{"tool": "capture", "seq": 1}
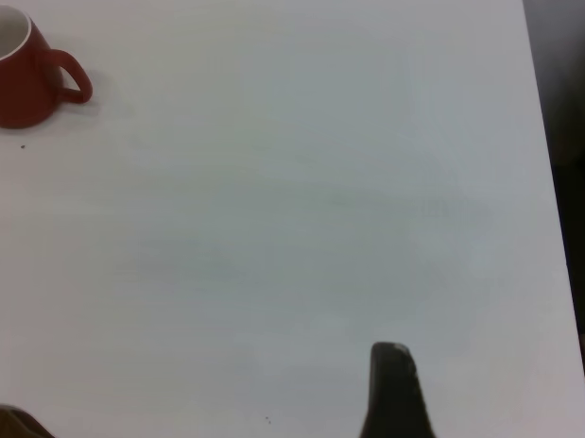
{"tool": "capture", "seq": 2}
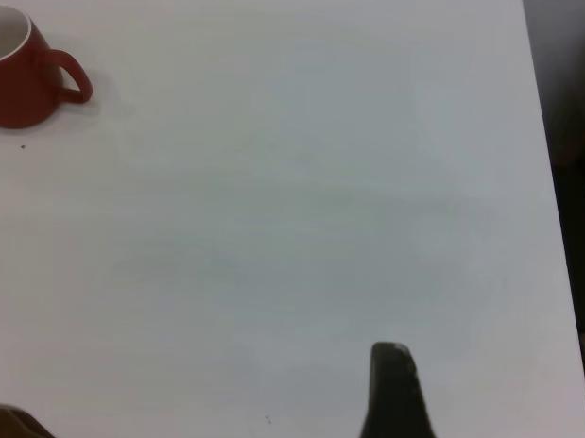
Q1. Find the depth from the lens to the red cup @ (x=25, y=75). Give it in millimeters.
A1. 526 millimetres

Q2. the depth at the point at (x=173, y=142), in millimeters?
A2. 576 millimetres

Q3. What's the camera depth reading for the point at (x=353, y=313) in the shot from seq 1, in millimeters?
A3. 491 millimetres

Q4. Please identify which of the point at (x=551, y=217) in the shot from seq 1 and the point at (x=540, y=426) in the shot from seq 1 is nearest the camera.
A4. the point at (x=540, y=426) in the shot from seq 1

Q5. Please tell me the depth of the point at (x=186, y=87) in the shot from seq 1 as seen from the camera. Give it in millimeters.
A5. 610 millimetres

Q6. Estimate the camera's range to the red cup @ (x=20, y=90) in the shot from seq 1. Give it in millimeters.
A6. 533 millimetres

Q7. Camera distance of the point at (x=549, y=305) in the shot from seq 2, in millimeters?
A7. 497 millimetres

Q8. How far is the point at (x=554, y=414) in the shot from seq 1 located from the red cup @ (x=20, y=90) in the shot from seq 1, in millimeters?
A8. 536 millimetres

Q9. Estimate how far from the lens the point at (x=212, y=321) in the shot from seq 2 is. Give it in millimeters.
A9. 485 millimetres

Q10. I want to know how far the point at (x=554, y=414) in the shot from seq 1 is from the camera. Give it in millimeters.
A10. 452 millimetres

